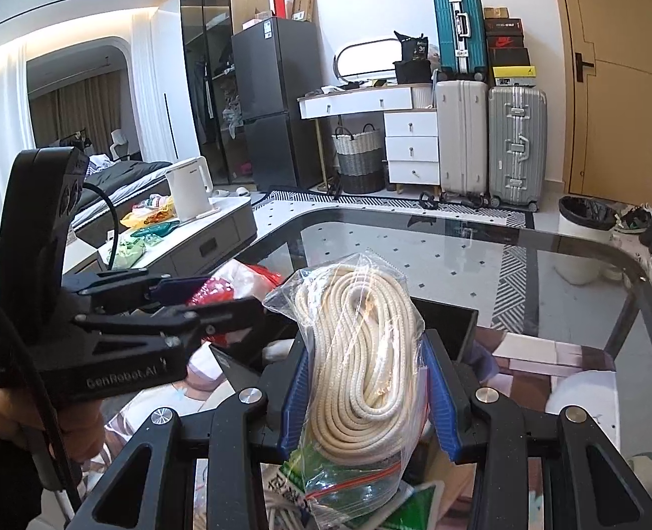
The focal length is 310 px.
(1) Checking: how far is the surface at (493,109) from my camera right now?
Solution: About 1.35 m.
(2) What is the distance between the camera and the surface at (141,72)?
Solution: About 2.55 m.
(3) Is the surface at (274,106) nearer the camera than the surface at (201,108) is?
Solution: Yes.
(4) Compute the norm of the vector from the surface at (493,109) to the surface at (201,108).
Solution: About 2.59 m.
